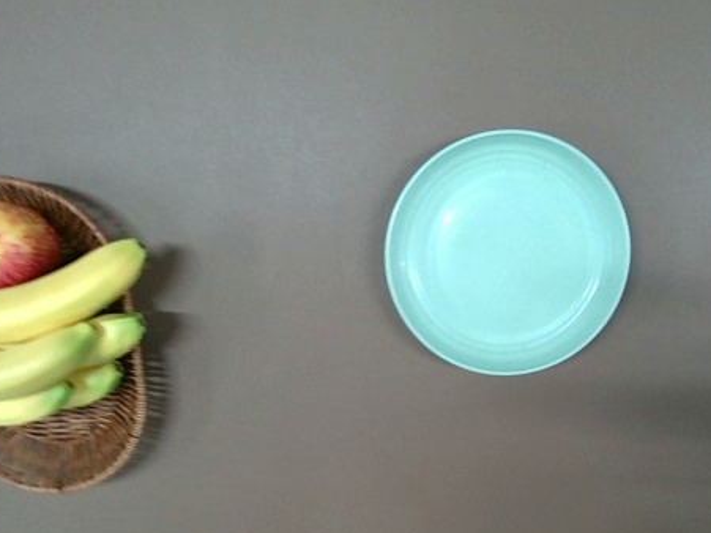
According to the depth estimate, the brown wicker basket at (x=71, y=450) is 0.571 meters from the camera.
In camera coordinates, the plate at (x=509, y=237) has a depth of 0.515 meters.
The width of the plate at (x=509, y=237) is 0.200 meters.
